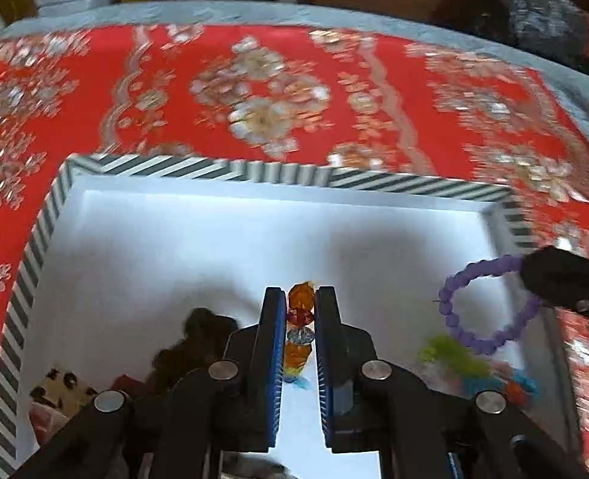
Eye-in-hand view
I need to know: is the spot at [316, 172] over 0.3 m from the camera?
nope
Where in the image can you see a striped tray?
[277, 176]
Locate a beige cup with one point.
not found
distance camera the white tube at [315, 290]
not in this picture
